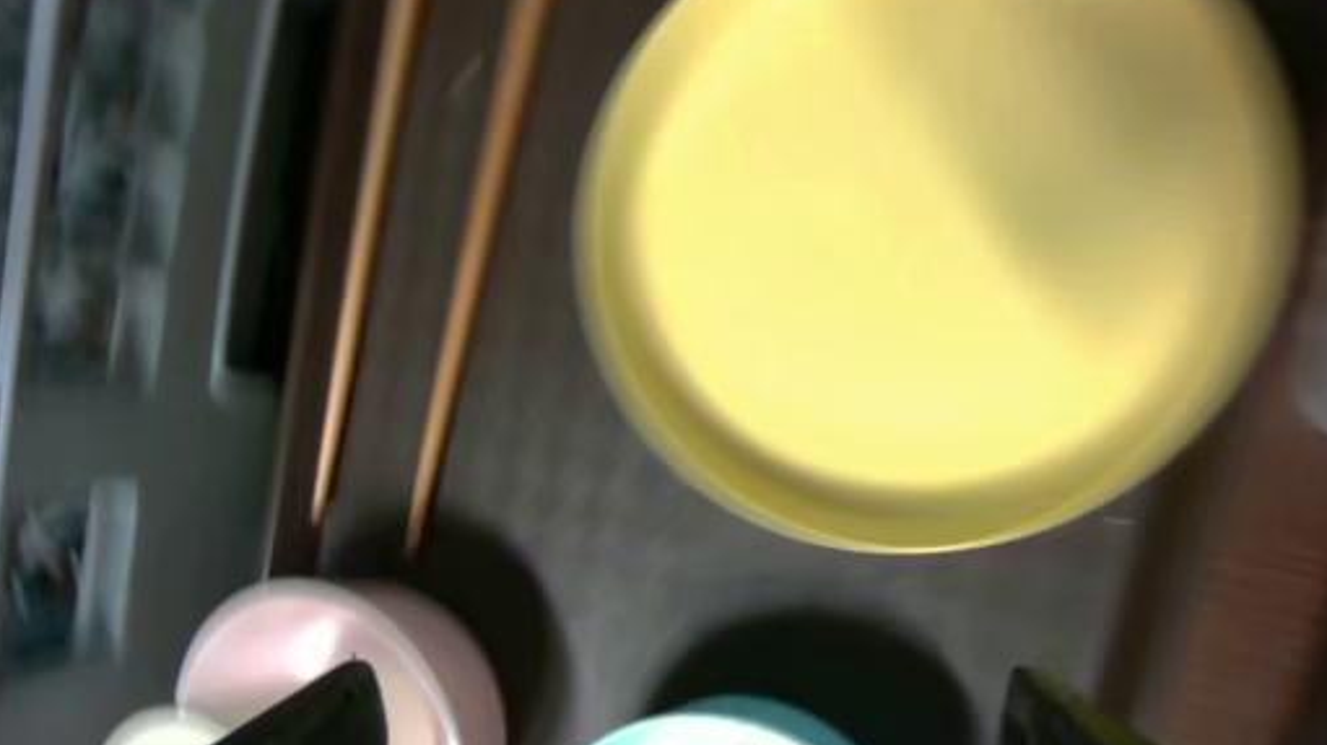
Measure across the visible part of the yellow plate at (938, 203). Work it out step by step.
True size ≈ 19.0 cm
Edge pixels: (580, 259), (1286, 259)
Size in the image = 1286 - 580 = 706 px
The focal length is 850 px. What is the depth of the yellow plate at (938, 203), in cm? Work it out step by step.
Distance from the camera = focal length * true size / size in the image = 850 * 19.0 / 706 = 22.9 cm
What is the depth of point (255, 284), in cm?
30.0
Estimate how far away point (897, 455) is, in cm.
25.1
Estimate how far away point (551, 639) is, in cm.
29.4
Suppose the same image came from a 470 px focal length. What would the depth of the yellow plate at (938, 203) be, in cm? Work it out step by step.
Distance from the camera = focal length * true size / size in the image = 470 * 19.0 / 706 = 12.6 cm
